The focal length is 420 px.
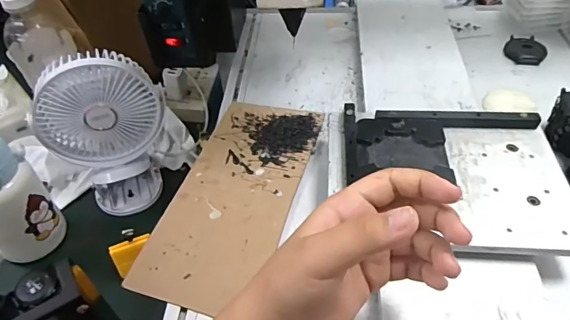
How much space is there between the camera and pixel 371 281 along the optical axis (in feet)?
0.887

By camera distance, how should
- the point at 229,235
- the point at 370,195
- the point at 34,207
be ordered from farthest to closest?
1. the point at 34,207
2. the point at 229,235
3. the point at 370,195

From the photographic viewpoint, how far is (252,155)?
0.443m

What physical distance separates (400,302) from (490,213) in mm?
106

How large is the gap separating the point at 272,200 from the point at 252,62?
0.236 meters

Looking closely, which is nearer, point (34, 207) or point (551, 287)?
point (551, 287)

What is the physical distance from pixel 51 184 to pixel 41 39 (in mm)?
213

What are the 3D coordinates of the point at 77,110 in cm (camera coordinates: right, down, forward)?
(-26.1, -6.2, 51.9)

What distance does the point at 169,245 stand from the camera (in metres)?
0.378

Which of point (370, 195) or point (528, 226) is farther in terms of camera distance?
point (528, 226)

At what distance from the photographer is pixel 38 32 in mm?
595

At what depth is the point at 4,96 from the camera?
0.669 m

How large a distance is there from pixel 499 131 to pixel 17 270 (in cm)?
57.8

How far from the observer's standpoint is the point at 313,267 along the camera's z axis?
0.691 feet

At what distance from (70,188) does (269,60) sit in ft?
1.145

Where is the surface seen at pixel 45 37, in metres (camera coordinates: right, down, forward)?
(-0.353, -0.181, 0.607)

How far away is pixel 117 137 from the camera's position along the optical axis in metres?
0.569

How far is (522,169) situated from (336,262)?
248 millimetres

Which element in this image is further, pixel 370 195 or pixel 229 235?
pixel 229 235

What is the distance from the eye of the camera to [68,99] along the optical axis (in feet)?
1.651

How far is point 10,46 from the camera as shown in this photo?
0.576 m

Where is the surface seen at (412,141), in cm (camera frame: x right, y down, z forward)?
(11.7, -1.8, 38.9)

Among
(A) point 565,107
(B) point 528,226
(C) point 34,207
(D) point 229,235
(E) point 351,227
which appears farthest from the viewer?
(C) point 34,207
